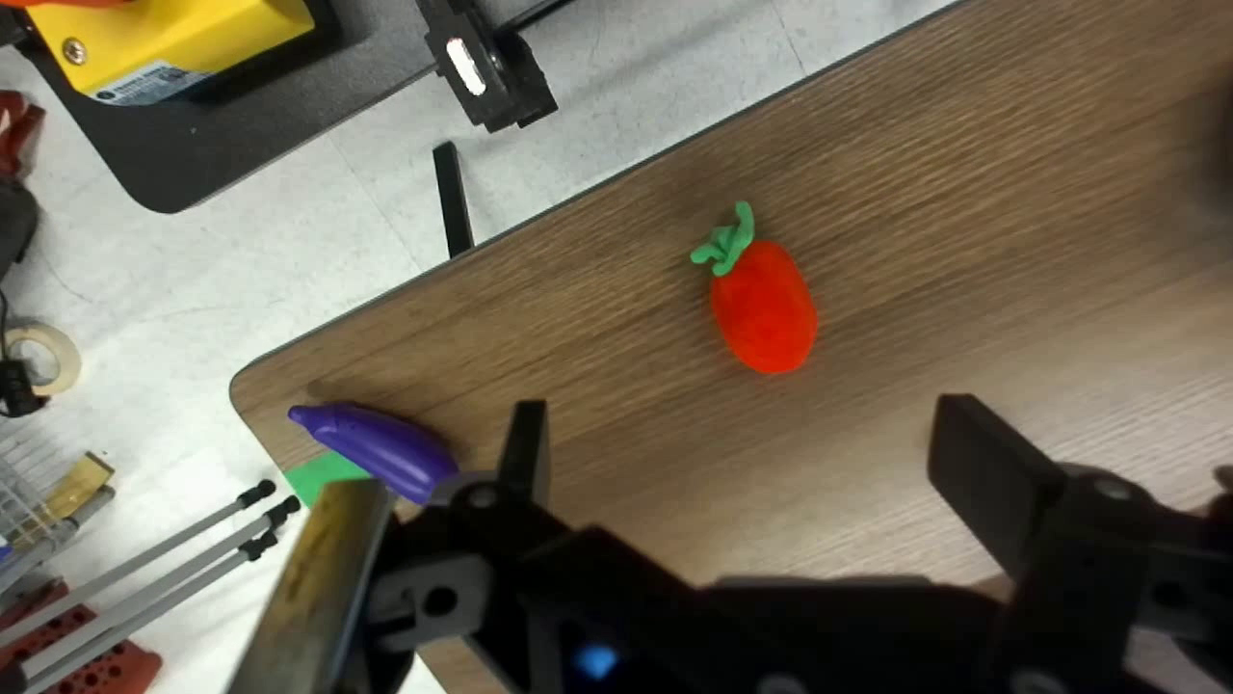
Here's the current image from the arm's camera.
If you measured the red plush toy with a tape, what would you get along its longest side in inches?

~2.6 inches.

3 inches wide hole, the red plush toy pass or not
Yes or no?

Yes.

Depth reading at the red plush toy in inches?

~11.3 inches.

